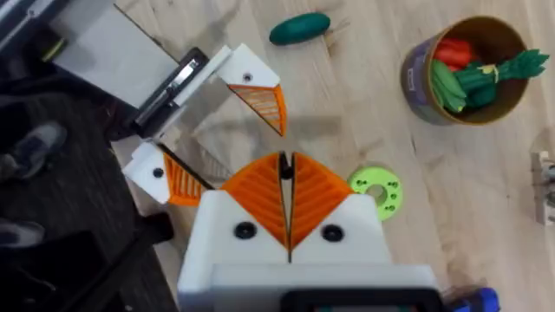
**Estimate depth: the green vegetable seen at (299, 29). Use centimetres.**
45.0 cm

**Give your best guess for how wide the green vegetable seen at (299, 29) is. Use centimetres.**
3.4 cm

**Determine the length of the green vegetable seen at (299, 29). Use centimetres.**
9.2 cm

